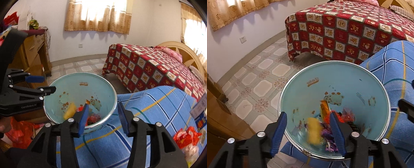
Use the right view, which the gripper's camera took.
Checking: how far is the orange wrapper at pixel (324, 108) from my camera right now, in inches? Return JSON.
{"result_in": 12.9}
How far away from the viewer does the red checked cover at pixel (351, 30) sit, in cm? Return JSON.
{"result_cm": 62.4}
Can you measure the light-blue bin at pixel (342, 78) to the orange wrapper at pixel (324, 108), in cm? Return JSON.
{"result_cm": 11.2}
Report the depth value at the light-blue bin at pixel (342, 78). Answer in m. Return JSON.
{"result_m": 0.285}
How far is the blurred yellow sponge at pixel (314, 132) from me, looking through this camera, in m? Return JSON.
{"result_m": 0.277}
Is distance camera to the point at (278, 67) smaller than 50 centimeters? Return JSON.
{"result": false}
